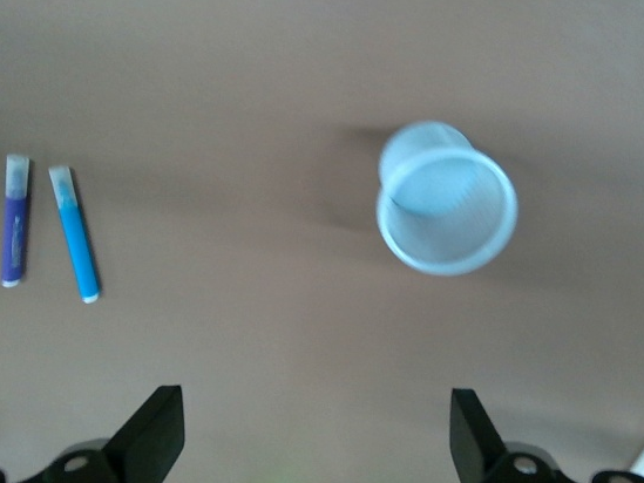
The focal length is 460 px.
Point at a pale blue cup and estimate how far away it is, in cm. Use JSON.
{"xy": [447, 209], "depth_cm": 39.2}
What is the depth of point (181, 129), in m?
0.38
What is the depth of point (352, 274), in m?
0.43
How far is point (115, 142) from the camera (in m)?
0.38
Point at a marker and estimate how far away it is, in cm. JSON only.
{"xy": [61, 179], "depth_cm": 38.9}
